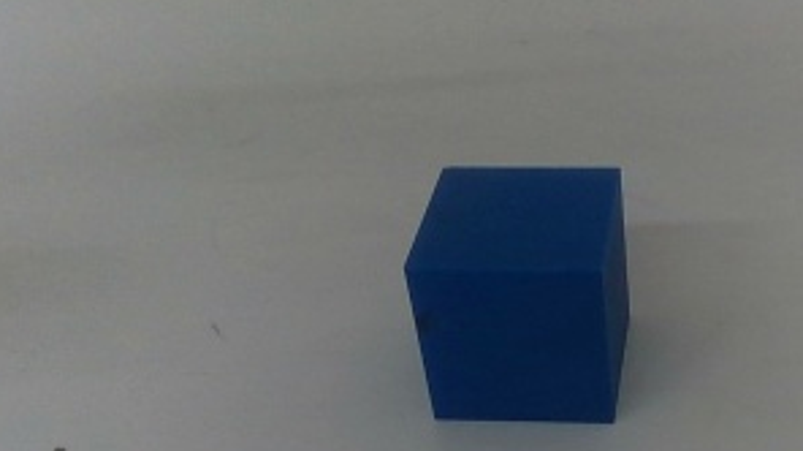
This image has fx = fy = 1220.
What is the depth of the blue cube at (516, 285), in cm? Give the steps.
Real span: about 7.0 cm
Edges: (516, 167), (516, 419)
Apparent span = 419 - 167 = 252 px
Distance from the camera = focal length * real span / apparent span = 1220 * 7.0 / 252 = 33.9 cm
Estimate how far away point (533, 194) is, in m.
0.33
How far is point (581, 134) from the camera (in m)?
0.47
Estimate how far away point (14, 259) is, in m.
0.42
